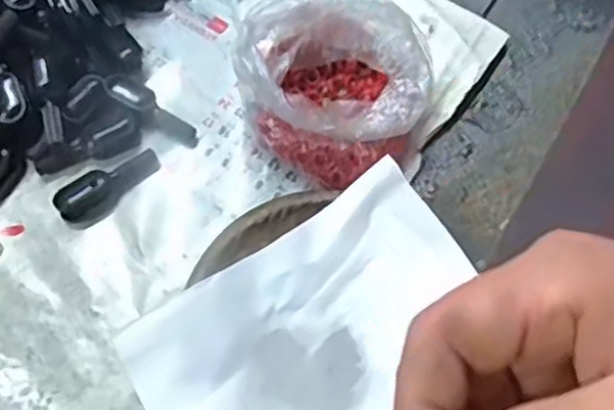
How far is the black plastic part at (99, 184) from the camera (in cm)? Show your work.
Edge pixels: (60, 216), (156, 157)
Real span ≈ 4.6 cm
Apparent span = √((156 − 60)² + (216 − 157)²) = 113 px
Focal length ≈ 730 px
Distance = focal length × real span ÷ apparent span = 730 × 4.6 ÷ 113 = 29.7 cm
